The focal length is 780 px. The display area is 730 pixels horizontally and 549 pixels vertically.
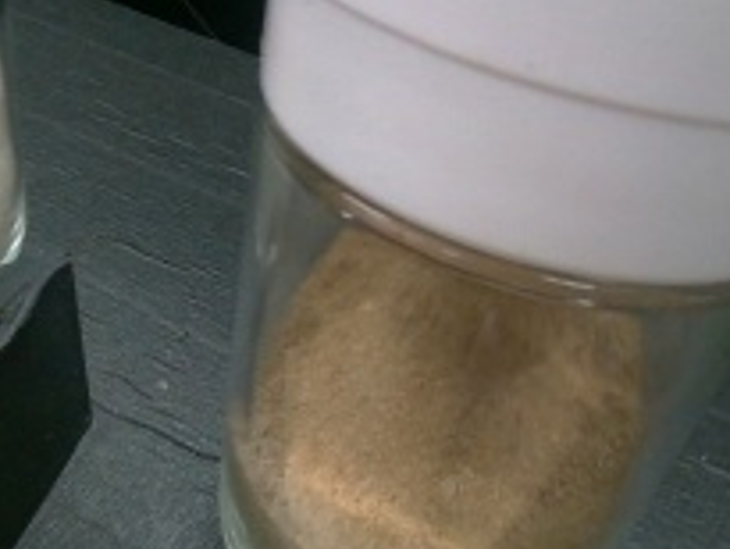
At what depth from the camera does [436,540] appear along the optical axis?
0.09m

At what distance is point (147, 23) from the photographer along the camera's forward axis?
259mm

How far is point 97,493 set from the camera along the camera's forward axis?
4.84 inches

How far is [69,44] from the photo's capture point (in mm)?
239

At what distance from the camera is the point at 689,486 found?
0.14m

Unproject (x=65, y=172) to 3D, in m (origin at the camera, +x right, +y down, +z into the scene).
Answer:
(-0.072, -0.025, 0.186)

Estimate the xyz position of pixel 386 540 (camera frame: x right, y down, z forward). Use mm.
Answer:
(2, 29, 86)

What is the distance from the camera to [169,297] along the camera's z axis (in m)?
0.16

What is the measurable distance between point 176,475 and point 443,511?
0.06 metres

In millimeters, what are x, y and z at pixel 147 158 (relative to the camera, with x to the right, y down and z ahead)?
(-55, -30, 196)

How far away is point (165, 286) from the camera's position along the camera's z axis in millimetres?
161

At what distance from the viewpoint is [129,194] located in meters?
0.18

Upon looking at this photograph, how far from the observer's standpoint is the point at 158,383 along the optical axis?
0.14 meters

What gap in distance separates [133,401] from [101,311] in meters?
0.02
